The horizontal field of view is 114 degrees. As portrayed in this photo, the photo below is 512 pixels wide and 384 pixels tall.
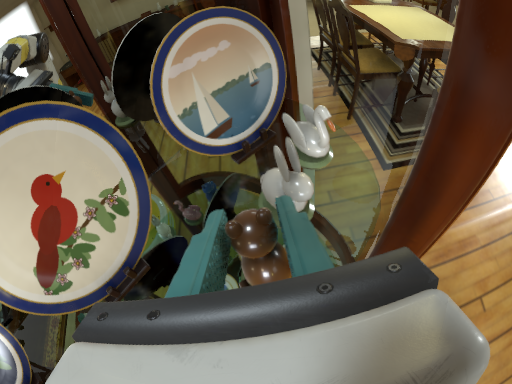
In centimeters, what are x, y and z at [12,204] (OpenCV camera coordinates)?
(-20.0, 1.0, 14.5)

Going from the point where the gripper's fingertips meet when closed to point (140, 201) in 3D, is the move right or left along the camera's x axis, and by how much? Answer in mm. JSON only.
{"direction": "left", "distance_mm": 108}

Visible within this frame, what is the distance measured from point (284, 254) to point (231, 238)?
0.041 metres

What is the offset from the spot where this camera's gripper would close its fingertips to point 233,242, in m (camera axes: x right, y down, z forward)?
(-0.011, 0.010, -0.037)

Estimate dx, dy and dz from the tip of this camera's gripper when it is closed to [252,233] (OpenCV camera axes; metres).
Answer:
(0.000, 0.004, -0.042)

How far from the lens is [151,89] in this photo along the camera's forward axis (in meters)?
0.217

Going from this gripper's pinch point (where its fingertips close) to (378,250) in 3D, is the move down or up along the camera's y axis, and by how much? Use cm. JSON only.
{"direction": "down", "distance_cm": 2.3}

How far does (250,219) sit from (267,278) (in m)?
0.043

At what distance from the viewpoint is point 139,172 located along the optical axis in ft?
0.717

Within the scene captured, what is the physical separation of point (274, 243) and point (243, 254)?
19 millimetres

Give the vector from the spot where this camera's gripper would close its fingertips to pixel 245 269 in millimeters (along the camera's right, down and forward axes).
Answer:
(-5, 33, -18)

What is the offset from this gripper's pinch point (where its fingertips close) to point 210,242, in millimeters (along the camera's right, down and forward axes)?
(-22, 8, -51)

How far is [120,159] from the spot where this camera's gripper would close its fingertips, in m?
0.127

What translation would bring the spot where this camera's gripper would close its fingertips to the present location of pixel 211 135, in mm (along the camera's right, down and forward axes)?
(-48, -83, 98)

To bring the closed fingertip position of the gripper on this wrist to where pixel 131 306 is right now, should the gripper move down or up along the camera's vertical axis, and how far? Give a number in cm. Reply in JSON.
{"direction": "down", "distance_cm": 1.9}

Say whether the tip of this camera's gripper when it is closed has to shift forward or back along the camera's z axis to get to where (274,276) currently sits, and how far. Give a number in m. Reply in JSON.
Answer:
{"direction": "back", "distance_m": 0.025}

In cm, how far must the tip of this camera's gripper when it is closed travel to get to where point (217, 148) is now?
13.3

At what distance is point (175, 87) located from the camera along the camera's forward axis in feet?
0.775

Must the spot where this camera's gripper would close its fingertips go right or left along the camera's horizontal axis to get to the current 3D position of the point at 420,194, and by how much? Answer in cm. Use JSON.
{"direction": "right", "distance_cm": 8.2}

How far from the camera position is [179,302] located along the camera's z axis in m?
0.072
